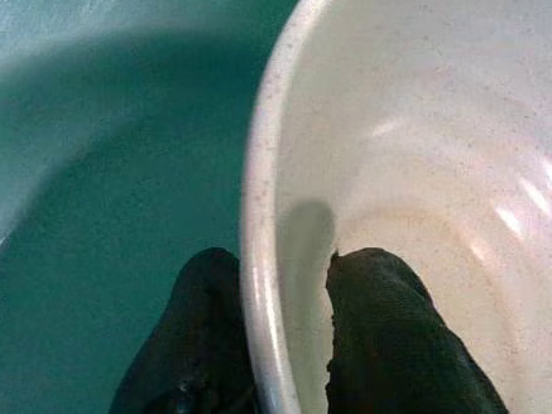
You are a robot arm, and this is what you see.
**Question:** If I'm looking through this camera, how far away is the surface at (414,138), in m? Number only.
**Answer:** 0.134

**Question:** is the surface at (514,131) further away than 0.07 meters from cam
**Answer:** Yep.

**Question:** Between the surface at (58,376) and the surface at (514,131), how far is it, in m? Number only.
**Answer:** 0.128

